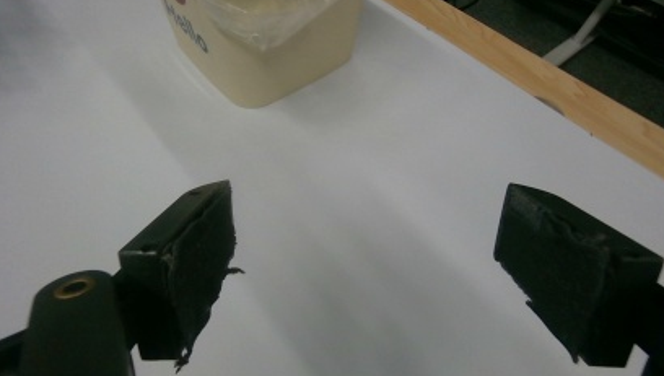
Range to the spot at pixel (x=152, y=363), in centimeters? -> about 20.4 centimeters
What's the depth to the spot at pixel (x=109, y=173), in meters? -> about 0.268 meters
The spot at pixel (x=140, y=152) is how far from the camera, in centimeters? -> about 28.1 centimeters
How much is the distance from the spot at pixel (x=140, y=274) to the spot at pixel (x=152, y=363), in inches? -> about 7.0 inches
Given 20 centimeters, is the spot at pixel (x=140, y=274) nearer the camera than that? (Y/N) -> Y
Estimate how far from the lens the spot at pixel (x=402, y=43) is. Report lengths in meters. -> about 0.382 meters
